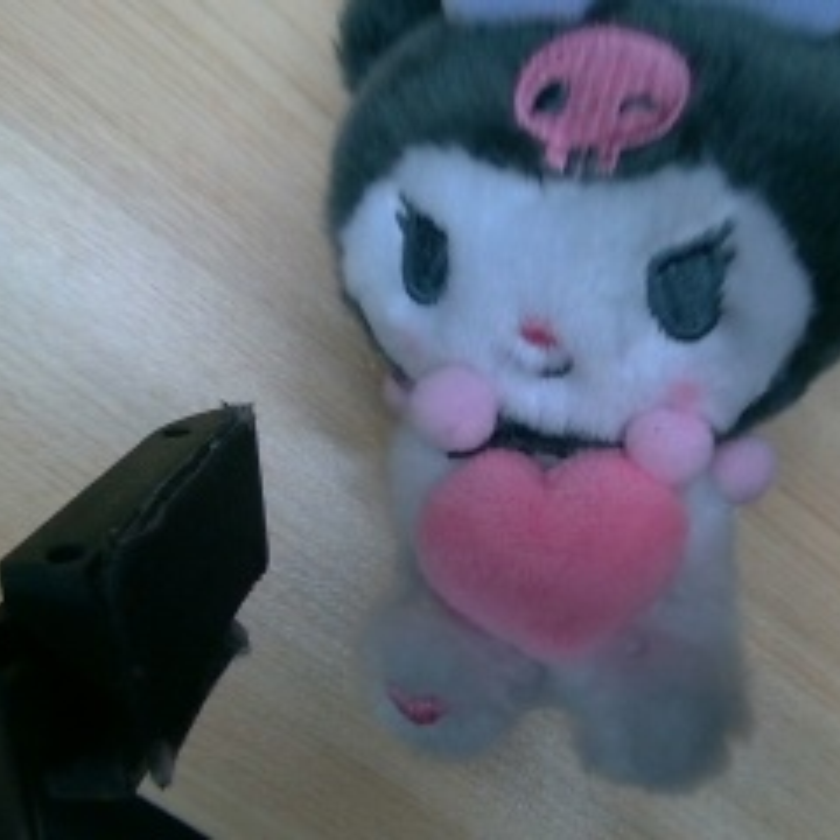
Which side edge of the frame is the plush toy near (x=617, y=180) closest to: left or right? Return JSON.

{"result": "right"}

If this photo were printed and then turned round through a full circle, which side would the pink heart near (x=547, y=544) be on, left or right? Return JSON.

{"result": "right"}

